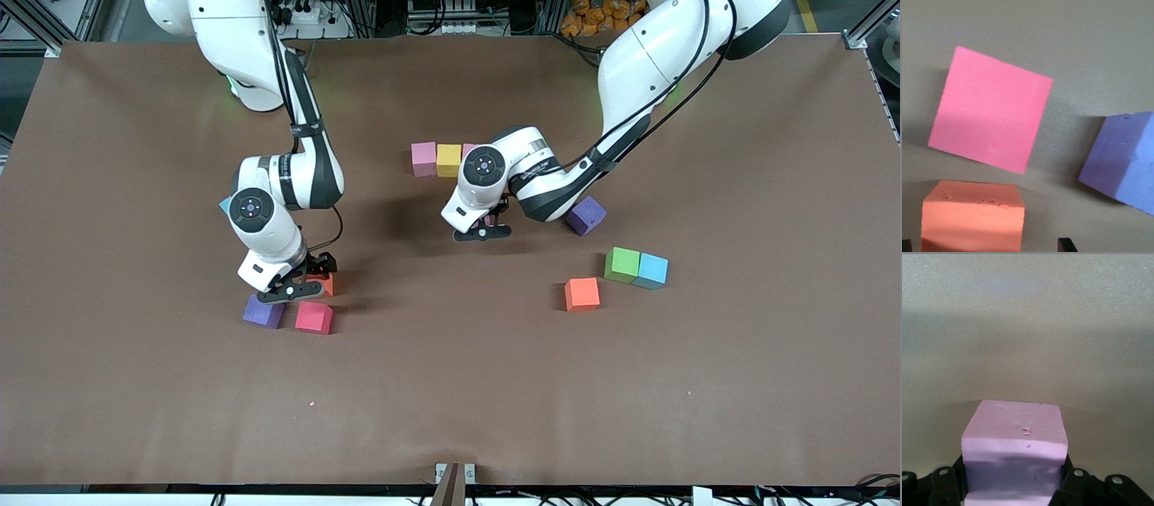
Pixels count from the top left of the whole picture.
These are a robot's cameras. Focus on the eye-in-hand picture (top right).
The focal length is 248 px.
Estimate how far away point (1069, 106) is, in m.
0.205
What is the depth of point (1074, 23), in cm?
19.9
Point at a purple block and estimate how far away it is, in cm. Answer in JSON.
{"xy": [1144, 167], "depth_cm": 15.4}
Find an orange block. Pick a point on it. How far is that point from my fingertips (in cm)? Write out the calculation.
Where the fingertips would meet: pixel (985, 242), depth ≈ 16.4 cm
Orange block: pixel (971, 244), depth ≈ 14.7 cm
Forward = object depth - fingertip depth = 14.7 - 16.4 = -1.7 cm
Right of the fingertips ≈ -0.7 cm
Down from the fingertips ≈ -0.5 cm
Distance = √(forward² + right² + down²) = √((-1.7)² + (-0.7)² + (-0.5)²) = 1.9 cm
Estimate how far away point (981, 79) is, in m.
0.141
